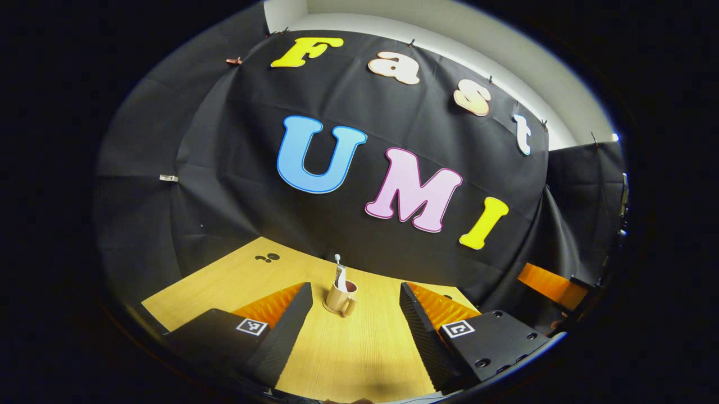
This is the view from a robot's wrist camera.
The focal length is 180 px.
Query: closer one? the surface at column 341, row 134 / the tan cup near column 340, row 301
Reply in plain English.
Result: The tan cup near column 340, row 301 is nearer.
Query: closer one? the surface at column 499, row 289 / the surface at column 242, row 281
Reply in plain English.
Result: The surface at column 242, row 281 is nearer.
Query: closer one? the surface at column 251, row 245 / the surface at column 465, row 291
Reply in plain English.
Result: The surface at column 251, row 245 is nearer.
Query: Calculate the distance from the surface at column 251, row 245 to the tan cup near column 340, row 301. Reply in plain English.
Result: 49.1cm or so.
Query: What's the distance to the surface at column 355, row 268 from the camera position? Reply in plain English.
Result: Around 82.5cm.
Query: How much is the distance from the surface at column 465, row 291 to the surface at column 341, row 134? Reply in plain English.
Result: Around 117.1cm.
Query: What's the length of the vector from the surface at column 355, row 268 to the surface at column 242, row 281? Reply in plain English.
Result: Around 52.7cm, point to point.
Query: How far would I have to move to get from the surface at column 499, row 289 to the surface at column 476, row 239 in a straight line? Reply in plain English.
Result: About 44.4cm, straight-line.
